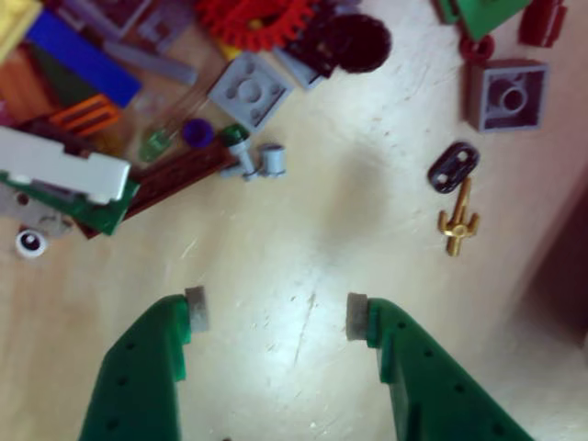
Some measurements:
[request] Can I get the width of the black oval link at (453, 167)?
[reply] 1.7 centimeters
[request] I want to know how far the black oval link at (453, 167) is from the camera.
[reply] 15.5 centimeters
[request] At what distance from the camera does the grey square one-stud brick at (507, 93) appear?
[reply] 13.7 centimeters
